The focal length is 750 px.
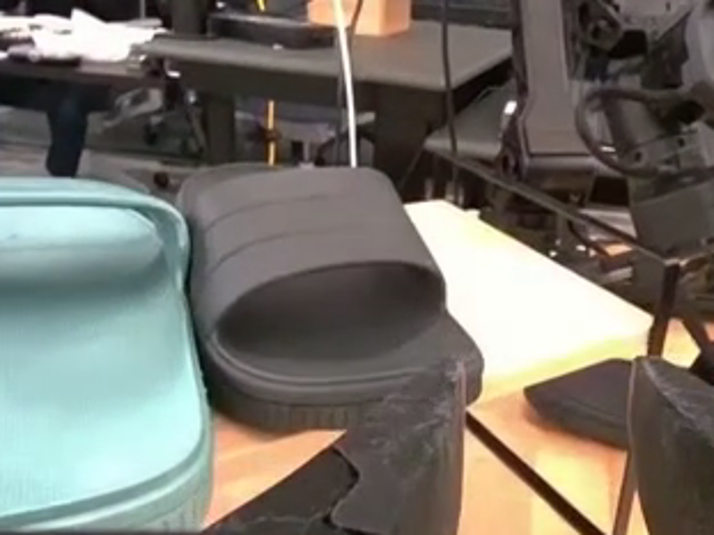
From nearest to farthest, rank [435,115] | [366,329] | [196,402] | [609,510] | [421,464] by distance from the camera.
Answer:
1. [421,464]
2. [196,402]
3. [366,329]
4. [609,510]
5. [435,115]

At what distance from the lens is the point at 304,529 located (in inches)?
2.41

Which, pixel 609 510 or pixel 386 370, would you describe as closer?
pixel 386 370

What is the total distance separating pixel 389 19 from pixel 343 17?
21.6cm

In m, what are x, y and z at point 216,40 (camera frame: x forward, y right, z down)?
(1.152, -0.203, -0.338)

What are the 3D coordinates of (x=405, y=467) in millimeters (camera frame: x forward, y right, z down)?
(72, 5, 19)

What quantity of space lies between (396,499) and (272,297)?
0.665 ft

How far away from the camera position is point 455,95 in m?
1.027

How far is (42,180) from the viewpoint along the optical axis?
0.982 feet

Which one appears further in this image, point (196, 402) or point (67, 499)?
point (196, 402)

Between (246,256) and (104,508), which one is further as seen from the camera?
(246,256)

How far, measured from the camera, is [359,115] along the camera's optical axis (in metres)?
1.034

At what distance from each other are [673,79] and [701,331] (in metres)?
0.170

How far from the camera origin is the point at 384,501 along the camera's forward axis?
65 millimetres

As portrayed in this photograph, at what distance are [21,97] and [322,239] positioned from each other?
2.472 m

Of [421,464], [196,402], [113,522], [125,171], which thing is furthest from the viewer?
[125,171]

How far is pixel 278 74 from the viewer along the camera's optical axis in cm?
105.6

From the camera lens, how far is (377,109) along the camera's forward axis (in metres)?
1.023

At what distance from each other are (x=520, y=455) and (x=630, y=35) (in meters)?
0.276

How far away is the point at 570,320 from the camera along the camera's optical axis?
0.340 m

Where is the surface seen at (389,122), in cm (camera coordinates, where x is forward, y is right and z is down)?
(102.4, 4.7, -19.8)

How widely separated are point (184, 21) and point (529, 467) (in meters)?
0.945

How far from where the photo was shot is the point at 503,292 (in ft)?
1.206
